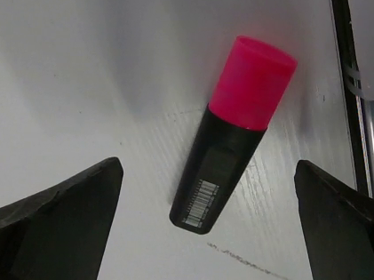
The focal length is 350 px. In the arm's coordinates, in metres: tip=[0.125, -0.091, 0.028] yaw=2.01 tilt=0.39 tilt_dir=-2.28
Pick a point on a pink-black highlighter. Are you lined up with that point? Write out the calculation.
Pink-black highlighter: pixel (230, 146)
Spot straight below the gripper: (210, 159)
Offset right in the image ~ 0.008 m
Offset up in the image ~ 0.008 m
Image right, in the arm's axes = (cos(yaw), sin(yaw)) = (cos(2.01), sin(2.01)) = (-0.425, 0.905)
Image up, in the arm's axes = (-sin(yaw), cos(yaw)) = (-0.905, -0.425)
Move = offset right * image right + offset up * image up = 0.008 * (-0.425, 0.905) + 0.008 * (-0.905, -0.425) = (-0.011, 0.004) m
Target = tip + move = (0.125, -0.091) + (-0.011, 0.004) = (0.114, -0.087) m
Distance to move = sqrt((-0.011)**2 + 0.004**2) = 0.012 m
Lined up (within 0.02 m)? 0.012 < 0.02, so yes
